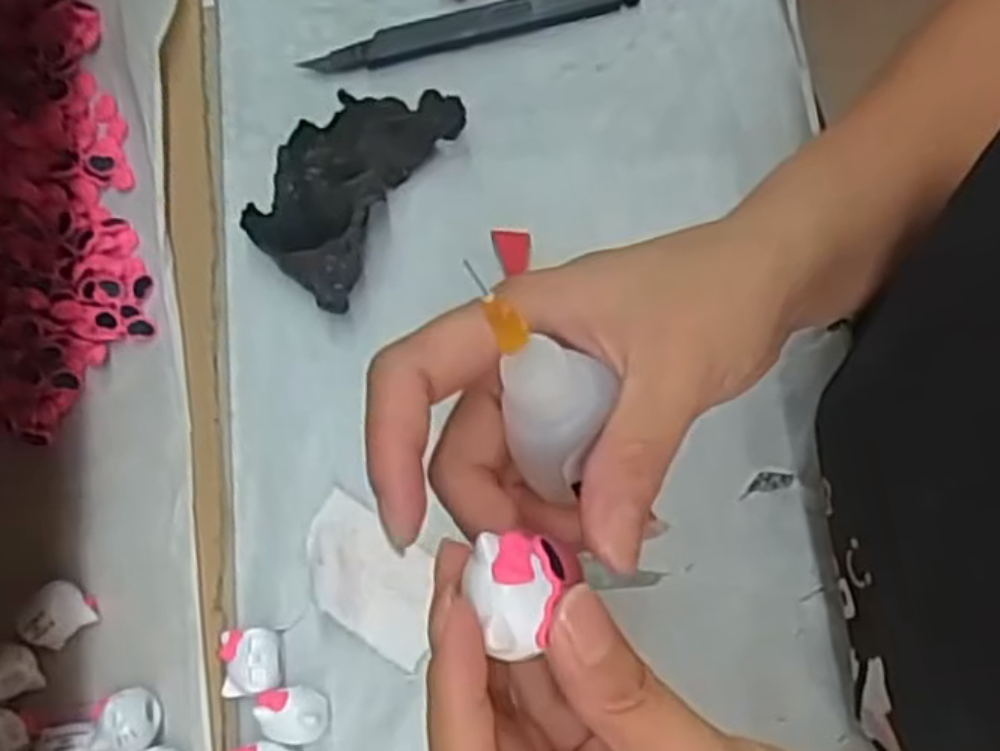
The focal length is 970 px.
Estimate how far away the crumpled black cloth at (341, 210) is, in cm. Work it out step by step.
Edge pixels: (454, 95), (319, 308)
Actual size ≈ 10.5 cm
Apparent size = √((454 − 319)² + (308 − 95)²) = 252 px
Depth = focal length × actual size ÷ apparent size = 970 × 10.5 ÷ 252 = 40.4 cm
